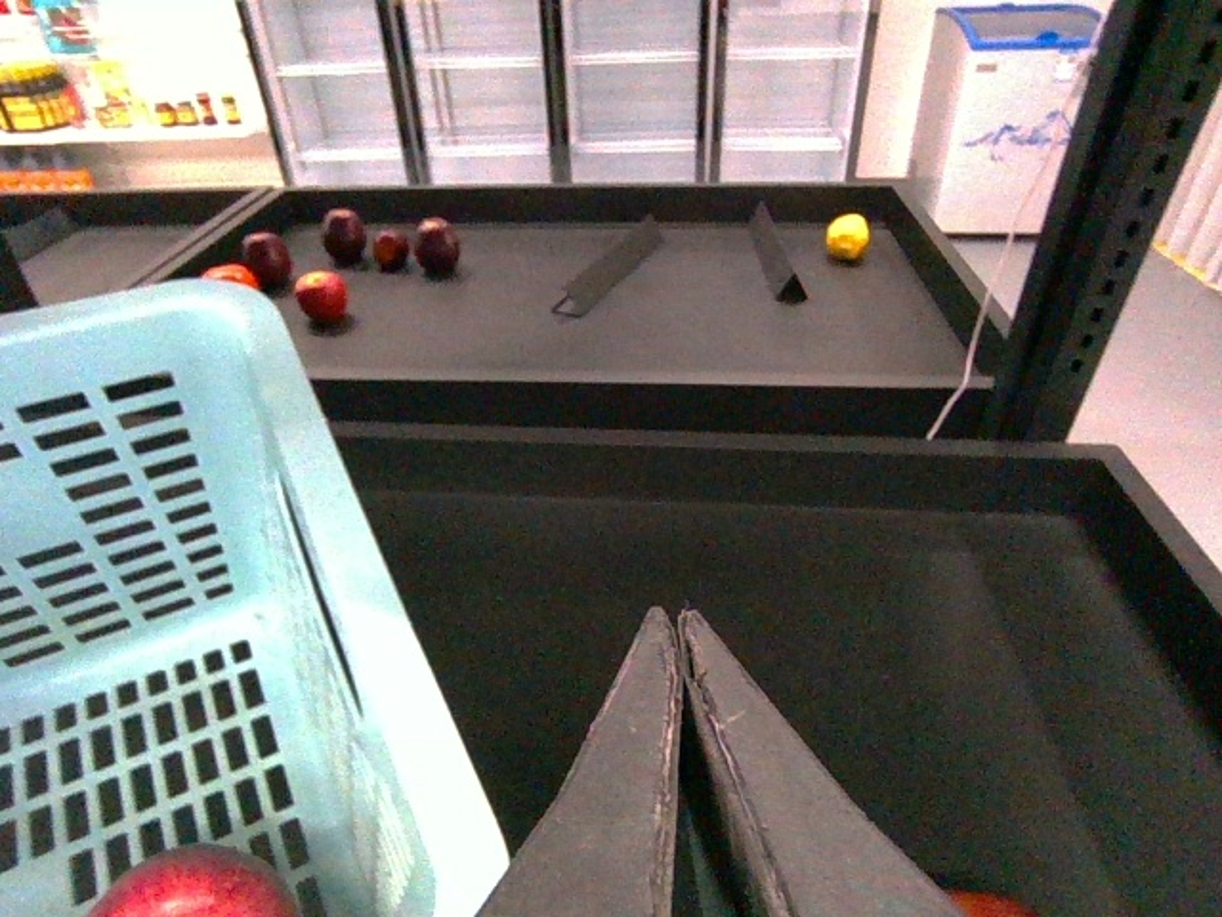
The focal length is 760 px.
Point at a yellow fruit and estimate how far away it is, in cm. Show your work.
Position in the image: (850, 234)
Opposite edges: (848, 213), (848, 264)
Size in the image = 264 - 213 = 51 px
Physical size ~ 8.8 cm
Depth = focal length * physical size / size in the image = 760 * 8.8 / 51 = 131.1 cm
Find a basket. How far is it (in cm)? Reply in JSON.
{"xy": [134, 575], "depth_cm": 36.8}
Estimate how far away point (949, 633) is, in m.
0.632
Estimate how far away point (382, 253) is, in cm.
128.5
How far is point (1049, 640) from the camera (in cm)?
62.2
